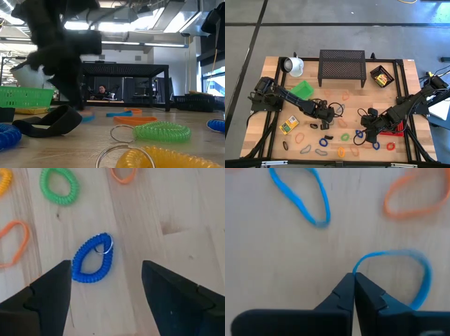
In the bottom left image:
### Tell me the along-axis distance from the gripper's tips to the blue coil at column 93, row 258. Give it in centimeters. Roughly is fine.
10 cm

